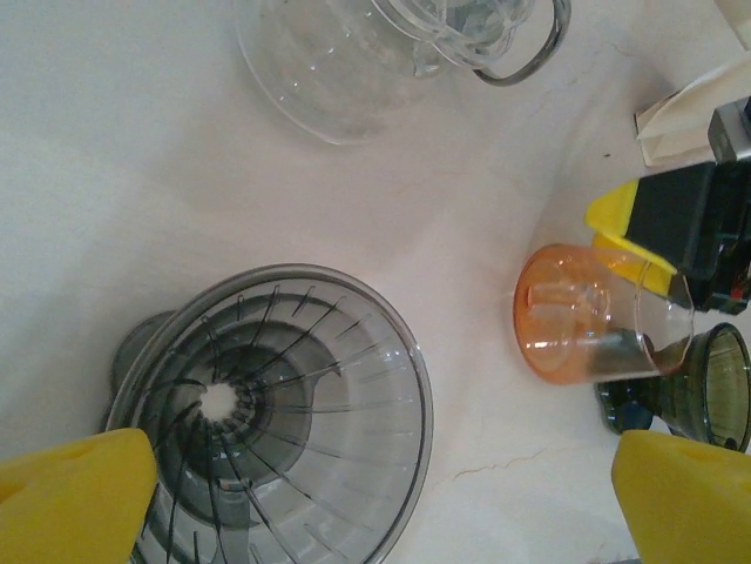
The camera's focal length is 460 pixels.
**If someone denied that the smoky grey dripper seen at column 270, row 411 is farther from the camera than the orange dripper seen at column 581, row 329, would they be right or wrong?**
right

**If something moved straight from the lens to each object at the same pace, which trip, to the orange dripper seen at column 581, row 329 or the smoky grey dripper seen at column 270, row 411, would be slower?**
the orange dripper

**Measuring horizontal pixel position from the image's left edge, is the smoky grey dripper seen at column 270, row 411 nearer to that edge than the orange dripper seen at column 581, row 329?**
yes

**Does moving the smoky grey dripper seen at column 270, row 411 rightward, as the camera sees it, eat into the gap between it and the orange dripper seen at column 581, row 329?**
yes

